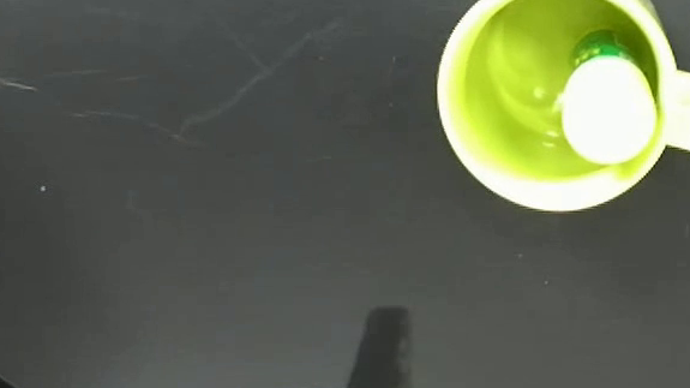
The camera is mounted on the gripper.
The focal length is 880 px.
depth of point column 637, row 378 ... 0.44 metres
measured depth of point column 472, row 84 ... 0.36 metres
point column 114, row 347 to point column 516, row 190 dist ... 0.30 metres
point column 483, row 238 depth estimate ... 0.44 metres
shallower of point column 516, row 190 and point column 376, row 207 ... Point column 516, row 190
point column 587, row 244 depth from viewpoint ... 0.43 metres
point column 472, row 84 to point column 376, row 207 dist ... 0.11 metres
